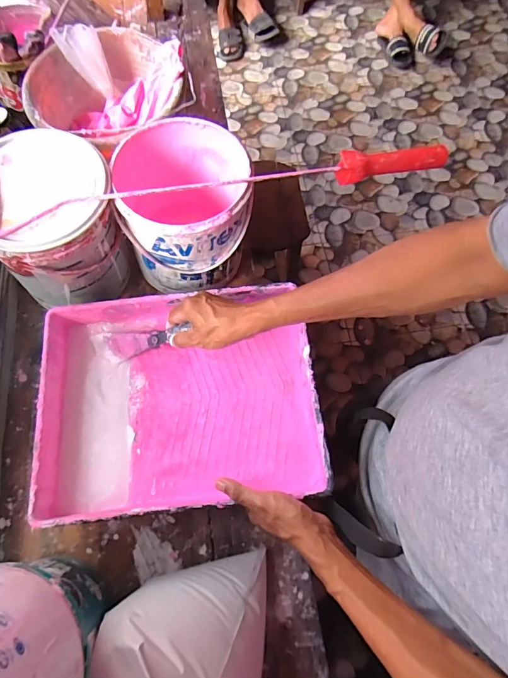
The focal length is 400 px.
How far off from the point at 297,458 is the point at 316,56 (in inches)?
84.91

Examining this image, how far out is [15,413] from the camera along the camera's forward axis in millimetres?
566

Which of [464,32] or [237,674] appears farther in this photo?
[464,32]

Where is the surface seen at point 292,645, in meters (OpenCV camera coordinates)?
(0.042, 0.368, 0.505)

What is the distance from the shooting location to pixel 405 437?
0.37 metres

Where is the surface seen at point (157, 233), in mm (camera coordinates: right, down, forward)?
(-121, -130, 480)

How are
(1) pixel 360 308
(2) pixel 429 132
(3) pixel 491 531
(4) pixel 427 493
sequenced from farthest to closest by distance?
1. (2) pixel 429 132
2. (1) pixel 360 308
3. (4) pixel 427 493
4. (3) pixel 491 531

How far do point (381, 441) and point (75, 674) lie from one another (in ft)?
1.19

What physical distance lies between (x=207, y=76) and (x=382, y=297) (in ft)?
2.30

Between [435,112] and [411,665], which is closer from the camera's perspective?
[411,665]

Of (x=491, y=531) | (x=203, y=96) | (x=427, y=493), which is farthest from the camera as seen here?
(x=203, y=96)

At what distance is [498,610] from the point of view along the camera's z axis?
0.909ft

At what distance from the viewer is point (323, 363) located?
1.44 meters

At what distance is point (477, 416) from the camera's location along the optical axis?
0.30 m

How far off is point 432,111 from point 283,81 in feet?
2.31

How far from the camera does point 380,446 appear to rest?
47.2 cm

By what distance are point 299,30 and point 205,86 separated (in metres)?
1.63

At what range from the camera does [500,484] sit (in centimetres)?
27.8

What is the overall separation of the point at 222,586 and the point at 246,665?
7.5 cm

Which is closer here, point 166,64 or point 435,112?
point 166,64

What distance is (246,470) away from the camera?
0.50 metres

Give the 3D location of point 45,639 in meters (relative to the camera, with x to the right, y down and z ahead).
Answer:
(-0.160, 0.227, 0.298)

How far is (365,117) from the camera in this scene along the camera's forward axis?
184.3 cm
